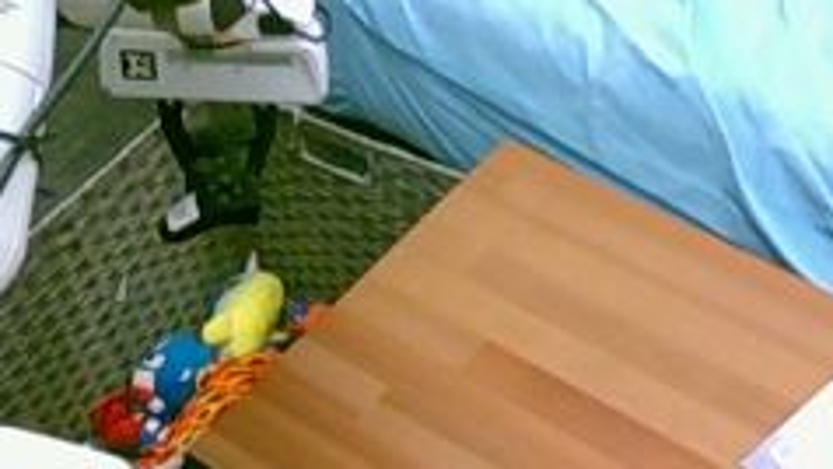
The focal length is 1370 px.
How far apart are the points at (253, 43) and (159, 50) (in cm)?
8.8
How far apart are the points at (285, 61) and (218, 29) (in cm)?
15.8
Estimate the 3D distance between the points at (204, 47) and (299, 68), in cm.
8.4
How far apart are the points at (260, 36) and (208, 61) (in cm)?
6.7
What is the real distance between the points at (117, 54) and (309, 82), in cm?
16.7
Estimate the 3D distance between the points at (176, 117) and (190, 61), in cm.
6.8
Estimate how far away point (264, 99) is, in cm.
122.7
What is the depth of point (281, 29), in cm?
116.1
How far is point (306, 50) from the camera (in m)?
1.184
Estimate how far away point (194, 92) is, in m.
1.221
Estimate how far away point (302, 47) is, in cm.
118.1
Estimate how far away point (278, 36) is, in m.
1.165
